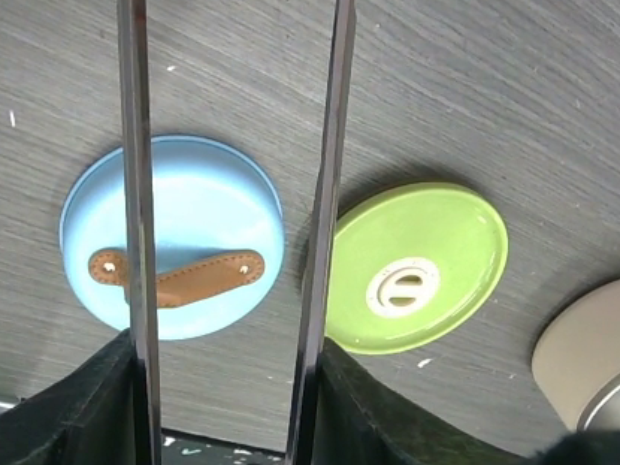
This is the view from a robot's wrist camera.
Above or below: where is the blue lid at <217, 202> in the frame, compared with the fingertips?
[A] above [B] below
[A]
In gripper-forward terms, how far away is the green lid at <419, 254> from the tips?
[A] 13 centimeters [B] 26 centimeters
[A]
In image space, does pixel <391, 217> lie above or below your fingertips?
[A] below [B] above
[B]
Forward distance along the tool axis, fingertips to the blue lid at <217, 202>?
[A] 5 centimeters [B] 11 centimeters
[B]
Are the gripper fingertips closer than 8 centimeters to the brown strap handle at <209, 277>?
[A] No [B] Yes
[A]
